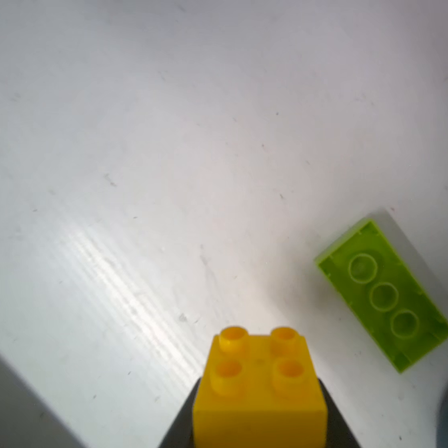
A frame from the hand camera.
Operator: If you tore the picture into two strips with a vertical tear separating the yellow brick seen at column 259, row 399 from the upturned green brick seen at column 383, row 295, which strip would the upturned green brick seen at column 383, row 295 be on, the left or right strip?
Robot: right
Operator: Comparing closeness to the camera, which of these claims is a mistake: the upturned green brick seen at column 383, row 295 is nearer or the yellow brick seen at column 259, row 399 is nearer?
Robot: the upturned green brick is nearer
Operator: Is it accurate to tell a viewer of this photo that the upturned green brick seen at column 383, row 295 sits on the left side of the yellow brick seen at column 259, row 399?
Robot: no
Operator: Cropping away the lower part of the picture bit by bit, which of the yellow brick seen at column 259, row 399 or the upturned green brick seen at column 383, row 295 is the last to remain?
Robot: the upturned green brick
